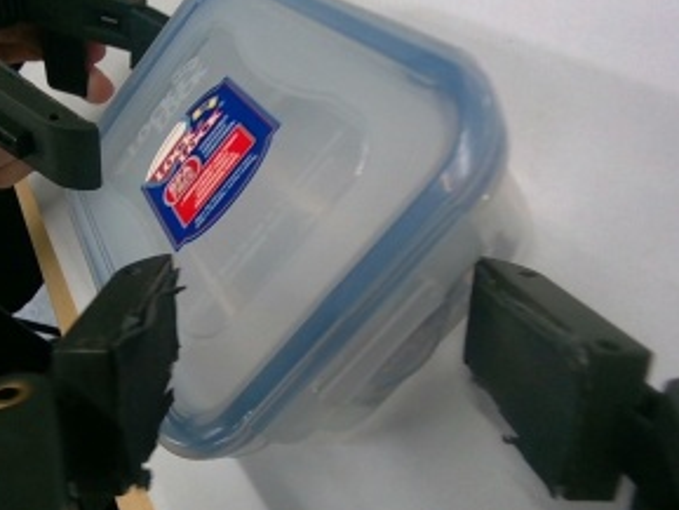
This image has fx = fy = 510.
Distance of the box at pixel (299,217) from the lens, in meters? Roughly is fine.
~0.09 meters
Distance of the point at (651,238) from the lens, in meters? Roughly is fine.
~0.12 meters
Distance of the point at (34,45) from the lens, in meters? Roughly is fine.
~0.20 meters
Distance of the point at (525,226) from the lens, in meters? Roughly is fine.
~0.13 meters
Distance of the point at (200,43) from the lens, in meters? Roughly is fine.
~0.14 meters
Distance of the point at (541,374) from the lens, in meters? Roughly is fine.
~0.07 meters
